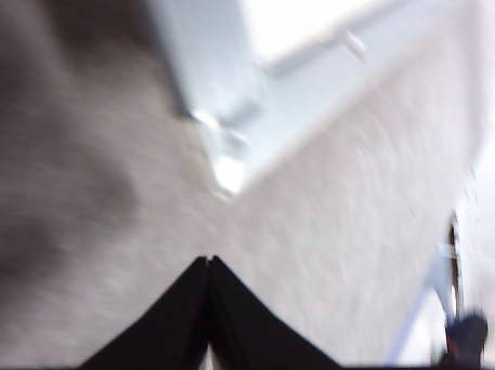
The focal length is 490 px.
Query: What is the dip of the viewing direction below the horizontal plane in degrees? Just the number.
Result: 34
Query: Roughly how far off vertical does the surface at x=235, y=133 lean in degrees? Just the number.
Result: 88
